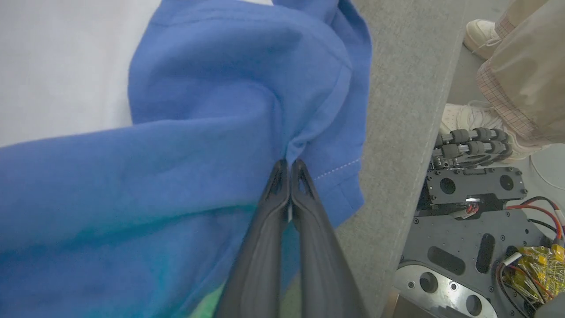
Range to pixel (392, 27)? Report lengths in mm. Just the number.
145
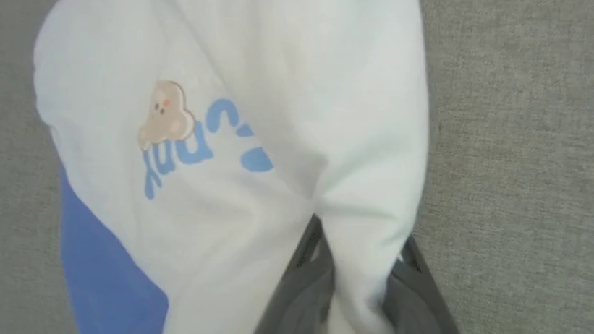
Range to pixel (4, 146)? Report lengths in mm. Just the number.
208
